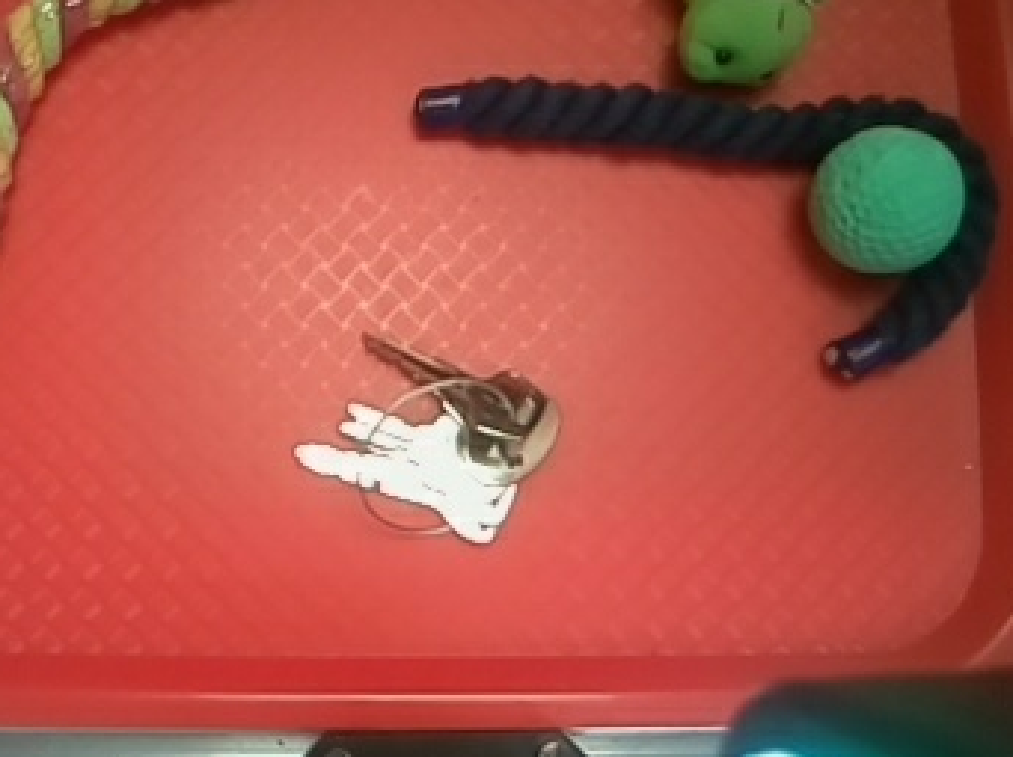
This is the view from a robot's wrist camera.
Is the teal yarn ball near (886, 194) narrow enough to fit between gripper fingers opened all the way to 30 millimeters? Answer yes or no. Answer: No
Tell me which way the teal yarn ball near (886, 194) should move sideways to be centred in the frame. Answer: Left
